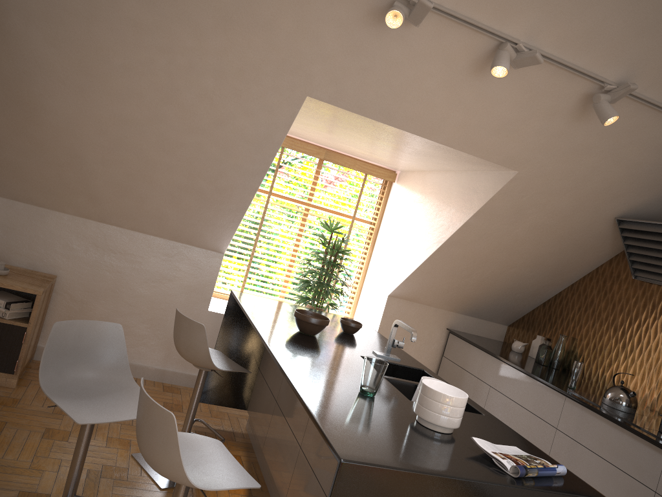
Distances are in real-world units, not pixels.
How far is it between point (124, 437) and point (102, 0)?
7.90ft

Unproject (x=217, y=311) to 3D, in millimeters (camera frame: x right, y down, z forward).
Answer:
(-902, 695, 4555)

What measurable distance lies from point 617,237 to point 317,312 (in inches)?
88.4

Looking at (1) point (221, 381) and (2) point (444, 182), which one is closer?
(1) point (221, 381)

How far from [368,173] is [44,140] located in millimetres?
2784

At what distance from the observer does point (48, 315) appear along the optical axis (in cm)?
416

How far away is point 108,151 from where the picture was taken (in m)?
3.60

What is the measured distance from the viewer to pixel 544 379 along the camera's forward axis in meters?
3.88

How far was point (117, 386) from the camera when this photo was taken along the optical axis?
7.98 ft

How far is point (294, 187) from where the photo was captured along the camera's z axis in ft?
16.9

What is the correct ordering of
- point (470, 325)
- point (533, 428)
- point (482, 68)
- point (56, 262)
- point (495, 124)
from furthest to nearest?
point (470, 325) > point (56, 262) > point (533, 428) > point (495, 124) > point (482, 68)

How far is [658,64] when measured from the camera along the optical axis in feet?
9.75

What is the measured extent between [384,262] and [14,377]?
9.86 feet

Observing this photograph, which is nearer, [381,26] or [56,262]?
[381,26]

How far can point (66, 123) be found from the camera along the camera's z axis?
3.42m

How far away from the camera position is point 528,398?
3.96 meters

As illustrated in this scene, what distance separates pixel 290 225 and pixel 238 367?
212 centimetres

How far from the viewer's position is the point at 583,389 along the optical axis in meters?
3.95

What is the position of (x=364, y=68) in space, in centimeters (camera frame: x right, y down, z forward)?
(18, -82, 305)

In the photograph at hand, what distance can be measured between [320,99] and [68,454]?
91.7 inches

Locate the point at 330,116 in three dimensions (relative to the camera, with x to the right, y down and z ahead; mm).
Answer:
(-6, -681, 3638)

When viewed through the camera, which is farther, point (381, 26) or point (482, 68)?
point (482, 68)

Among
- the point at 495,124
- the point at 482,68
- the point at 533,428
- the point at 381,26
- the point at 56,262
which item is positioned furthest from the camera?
the point at 56,262
